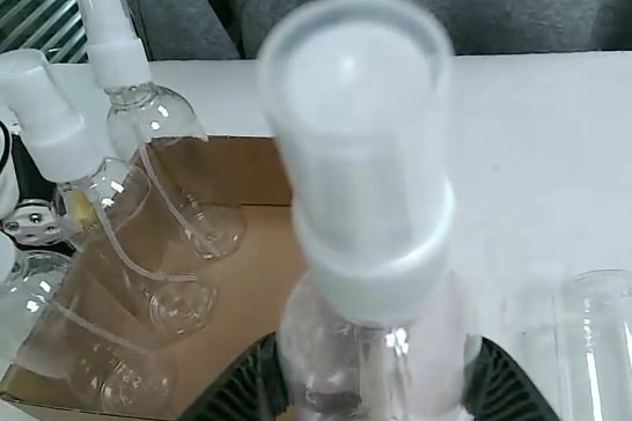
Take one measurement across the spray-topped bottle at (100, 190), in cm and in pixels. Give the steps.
Real size ≈ 3.9 cm
Edges: (59, 224), (131, 166)
Size in the image = sqrt((131 - 59)^2 + (224 - 166)^2) = 92 px
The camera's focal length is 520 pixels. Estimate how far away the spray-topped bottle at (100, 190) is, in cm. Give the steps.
Distance = focal length * real size / size in the image = 520 * 3.9 / 92 = 22.0 cm
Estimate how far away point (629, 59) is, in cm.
38.7
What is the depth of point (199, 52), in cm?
47.3
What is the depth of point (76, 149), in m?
0.201
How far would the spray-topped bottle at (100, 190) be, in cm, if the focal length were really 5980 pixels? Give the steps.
Distance = focal length * real size / size in the image = 5980 * 3.9 / 92 = 253.5 cm
